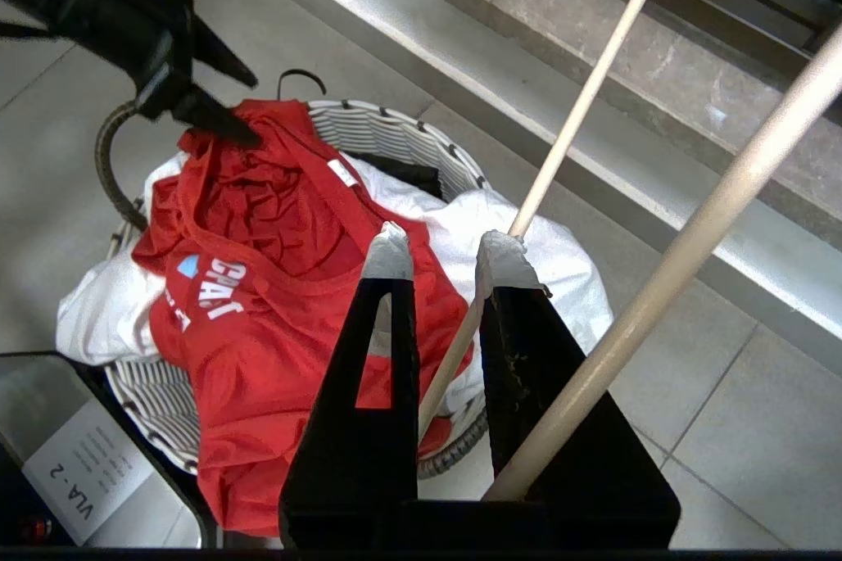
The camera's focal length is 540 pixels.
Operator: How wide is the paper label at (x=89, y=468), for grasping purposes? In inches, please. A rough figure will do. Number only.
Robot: 4
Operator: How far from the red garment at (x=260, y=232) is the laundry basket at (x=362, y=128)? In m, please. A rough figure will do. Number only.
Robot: 0.16
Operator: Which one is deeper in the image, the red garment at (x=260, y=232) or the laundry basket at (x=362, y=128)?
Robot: laundry basket
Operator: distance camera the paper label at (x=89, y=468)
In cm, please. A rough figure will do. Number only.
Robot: 51
